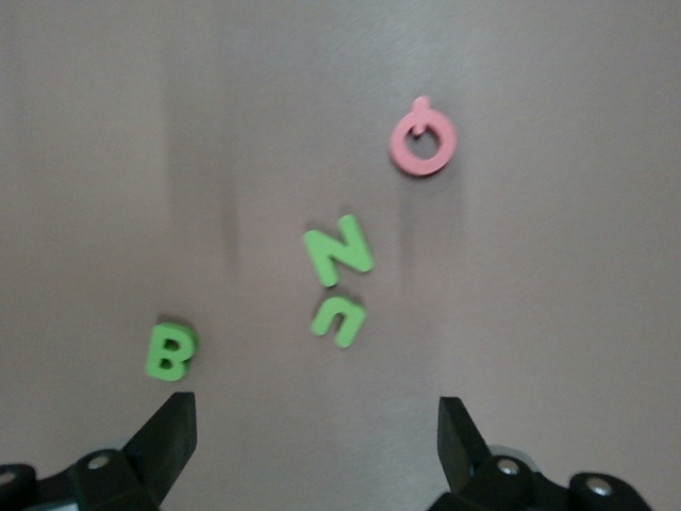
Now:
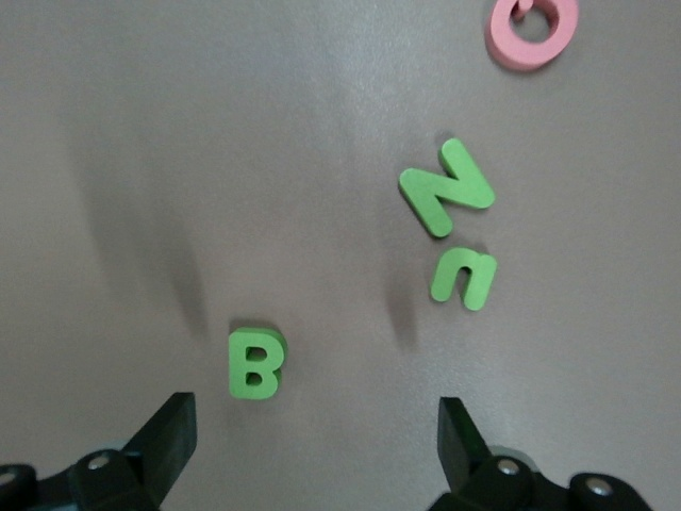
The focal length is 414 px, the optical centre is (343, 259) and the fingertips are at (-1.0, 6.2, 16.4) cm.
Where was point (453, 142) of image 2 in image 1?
[349, 217]
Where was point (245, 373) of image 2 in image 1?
[159, 358]
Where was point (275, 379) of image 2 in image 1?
[182, 367]
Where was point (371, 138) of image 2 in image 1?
[291, 201]
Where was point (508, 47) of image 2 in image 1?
[402, 157]
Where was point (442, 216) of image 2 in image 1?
[330, 271]
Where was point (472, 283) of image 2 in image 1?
[344, 326]
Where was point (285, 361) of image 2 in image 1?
[193, 355]
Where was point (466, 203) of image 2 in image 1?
[351, 265]
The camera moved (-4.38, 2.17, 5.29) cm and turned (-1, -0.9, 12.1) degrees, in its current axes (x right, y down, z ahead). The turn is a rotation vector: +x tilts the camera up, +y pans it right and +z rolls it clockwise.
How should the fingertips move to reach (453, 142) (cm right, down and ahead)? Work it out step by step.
In image 1: (349, 217)
Lens distortion: small
Without the rotation = (349, 217) rotated by (1, 0.9, -12.1) degrees = (346, 209)
Shift in x = 346 - 453 = -107 px
Pixels from centre = 346 - 343 = 3 px
Depth = (focal length * move right - pixels from centre * move ahead) / shift = (414 * (-4.38) - 3 * 5.29) / (-107) = (-1813.32 - 15.87) / (-107) = -1829.19 / (-107) = 17.1 cm
Right of the camera = (x - centre x) * depth / focal length = (453 - 343) * 17.1 / 414 = 4.5 cm
Down from the camera = (y - centre y) * depth / focal length = (142 - 259) * 17.1 / 414 = -4.8 cm
From the fingertips = (right, down, depth) - fingertips = (4.5, -4.8, 17.1) - (-1.0, 6.2, 16.4) = (5.5, -11.0, 0.7) cm
Between the fingers? no
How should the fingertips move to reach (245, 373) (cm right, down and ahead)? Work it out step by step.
In image 1: (159, 358)
Lens distortion: small
Without the rotation = (159, 358) rotated by (1, 0.9, -12.1) degrees = (191, 385)
Shift in x = 191 - 245 = -54 px
Pixels from centre = 191 - 343 = -152 px
Depth = (focal length * move right - pixels from centre * move ahead) / shift = (414 * (-4.38) - (-152) * 5.29) / (-54) = (-1813.32 - (-804.08)) / (-54) = -1009.24 / (-54) = 18.7 cm
Right of the camera = (x - centre x) * depth / focal length = (245 - 343) * 18.7 / 414 = -4.4 cm
Down from the camera = (y - centre y) * depth / focal length = (373 - 259) * 18.7 / 414 = 5.1 cm
From the fingertips = (right, down, depth) - fingertips = (-4.4, 5.1, 18.7) - (-1.0, 6.2, 16.4) = (-3.4, -1.1, 2.3) cm
Between the fingers? no
